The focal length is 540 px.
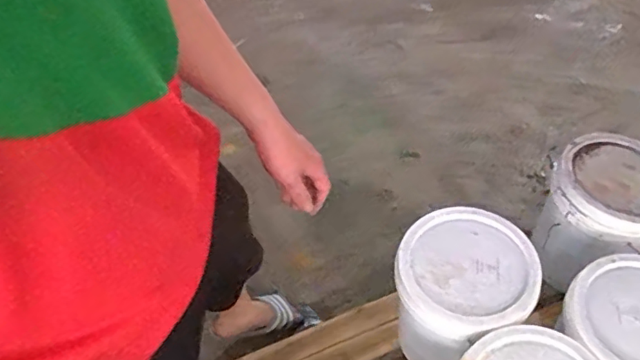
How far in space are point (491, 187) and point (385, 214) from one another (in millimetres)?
417

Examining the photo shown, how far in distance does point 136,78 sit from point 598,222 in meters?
1.123

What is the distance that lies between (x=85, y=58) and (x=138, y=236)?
0.504 feet

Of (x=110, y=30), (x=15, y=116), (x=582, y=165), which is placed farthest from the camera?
(x=582, y=165)

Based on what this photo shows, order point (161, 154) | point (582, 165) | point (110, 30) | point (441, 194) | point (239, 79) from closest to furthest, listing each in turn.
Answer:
point (110, 30), point (161, 154), point (239, 79), point (582, 165), point (441, 194)

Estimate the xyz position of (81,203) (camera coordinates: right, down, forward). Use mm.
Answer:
(-149, 16, 365)

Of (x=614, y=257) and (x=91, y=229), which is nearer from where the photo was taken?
(x=91, y=229)

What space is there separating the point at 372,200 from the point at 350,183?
0.137m

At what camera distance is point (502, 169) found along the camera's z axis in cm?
197.7

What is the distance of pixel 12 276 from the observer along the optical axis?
344mm

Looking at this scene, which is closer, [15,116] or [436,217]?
[15,116]

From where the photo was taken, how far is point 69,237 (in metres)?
0.370

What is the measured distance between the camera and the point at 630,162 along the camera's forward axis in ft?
4.357

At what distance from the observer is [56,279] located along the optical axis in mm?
380

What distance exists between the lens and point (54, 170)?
13.01 inches

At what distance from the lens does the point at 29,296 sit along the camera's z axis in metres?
0.366

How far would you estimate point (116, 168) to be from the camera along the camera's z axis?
384 millimetres

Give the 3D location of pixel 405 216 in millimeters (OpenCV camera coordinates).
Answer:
(300, 129, 1851)

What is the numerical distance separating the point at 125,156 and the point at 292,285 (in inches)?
51.29

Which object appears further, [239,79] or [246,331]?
[246,331]

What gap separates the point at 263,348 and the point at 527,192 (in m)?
1.107

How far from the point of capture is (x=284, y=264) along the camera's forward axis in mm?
1698

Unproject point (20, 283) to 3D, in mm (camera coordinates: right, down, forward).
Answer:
(-181, 64, 353)
